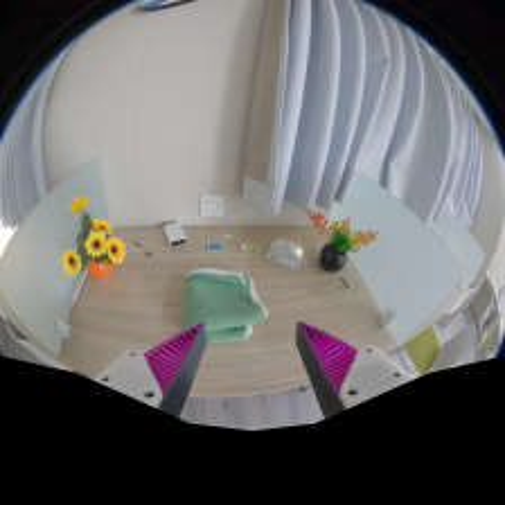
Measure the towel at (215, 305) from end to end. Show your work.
True span: about 18.3 cm
Opposite edges: (185, 305), (262, 305)
Apparent span = 262 - 185 = 77 px
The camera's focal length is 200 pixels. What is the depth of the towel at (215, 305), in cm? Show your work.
Distance from the camera = focal length * true span / apparent span = 200 * 18.3 / 77 = 47.5 cm
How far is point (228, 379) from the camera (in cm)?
36.4
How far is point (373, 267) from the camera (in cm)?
60.0
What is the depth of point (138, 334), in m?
0.400
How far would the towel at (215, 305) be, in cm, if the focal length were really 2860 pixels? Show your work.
Distance from the camera = focal length * true span / apparent span = 2860 * 18.3 / 77 = 679.7 cm
